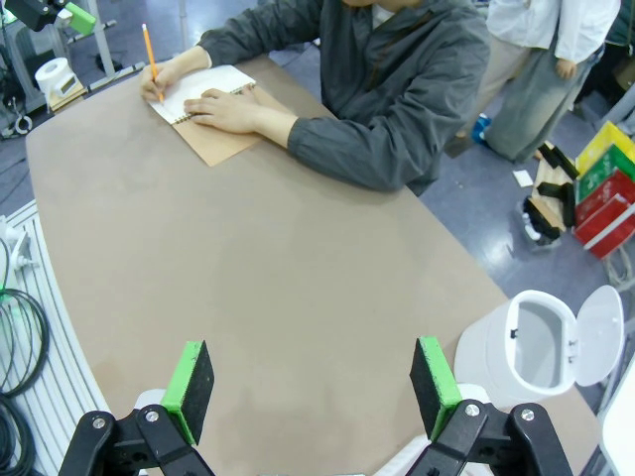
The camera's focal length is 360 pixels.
camera depth of the white bin @ column 531, row 347	450 mm
far object the surface at column 467, row 357 vs the surface at column 33, row 355	the surface at column 33, row 355
point-to-point distance the surface at column 317, row 45–the white bin @ column 531, row 347	2406 mm
the surface at column 317, row 45 depth	2251 mm
the surface at column 58, row 226 depth	503 mm
the surface at column 467, row 357–the surface at column 282, row 78 distance	667 mm
the surface at column 36, row 164 or the surface at column 29, row 407 in front	the surface at column 29, row 407
